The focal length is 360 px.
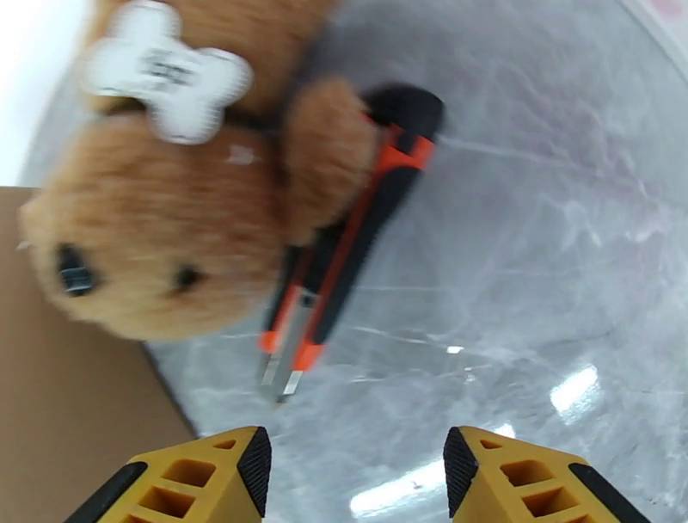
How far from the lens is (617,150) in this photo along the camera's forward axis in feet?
0.427

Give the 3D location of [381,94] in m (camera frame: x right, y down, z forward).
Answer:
(0.012, -0.076, 0.152)

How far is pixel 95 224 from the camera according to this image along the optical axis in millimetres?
88

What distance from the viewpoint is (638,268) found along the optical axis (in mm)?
131

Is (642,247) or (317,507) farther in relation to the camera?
(317,507)

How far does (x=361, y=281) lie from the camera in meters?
0.173

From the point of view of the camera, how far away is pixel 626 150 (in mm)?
128

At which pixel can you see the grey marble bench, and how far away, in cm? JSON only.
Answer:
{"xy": [551, 259], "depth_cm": 14.5}

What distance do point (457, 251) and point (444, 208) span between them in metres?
0.020

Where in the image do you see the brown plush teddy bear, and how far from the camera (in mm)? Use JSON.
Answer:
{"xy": [172, 232], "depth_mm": 103}

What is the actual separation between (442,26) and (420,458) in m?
0.224

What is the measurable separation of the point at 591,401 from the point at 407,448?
0.099 metres

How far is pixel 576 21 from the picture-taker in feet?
0.418

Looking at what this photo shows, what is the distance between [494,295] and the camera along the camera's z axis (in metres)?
0.154

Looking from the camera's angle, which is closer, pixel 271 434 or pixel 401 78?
pixel 401 78

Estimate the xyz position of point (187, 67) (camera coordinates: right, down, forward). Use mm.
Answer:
(-56, -65, 97)

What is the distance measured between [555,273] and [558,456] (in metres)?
0.099

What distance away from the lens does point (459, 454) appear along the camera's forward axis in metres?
0.079

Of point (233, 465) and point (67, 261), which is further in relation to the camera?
point (67, 261)
